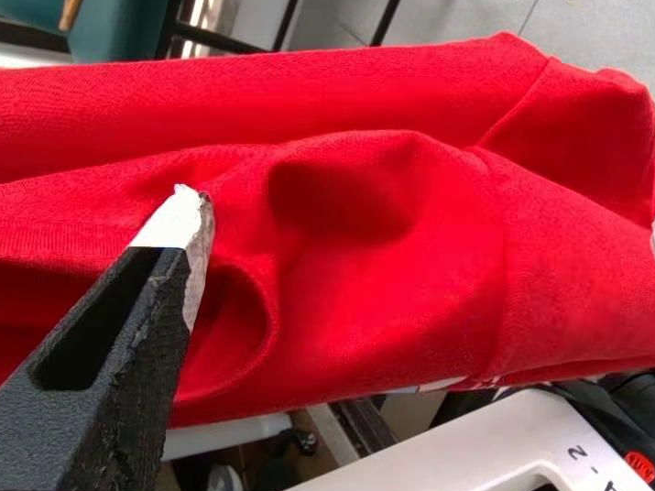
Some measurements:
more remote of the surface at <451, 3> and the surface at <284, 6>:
surface at <284, 6>
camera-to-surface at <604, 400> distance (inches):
16
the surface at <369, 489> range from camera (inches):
12
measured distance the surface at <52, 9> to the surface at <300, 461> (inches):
47
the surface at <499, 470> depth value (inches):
13
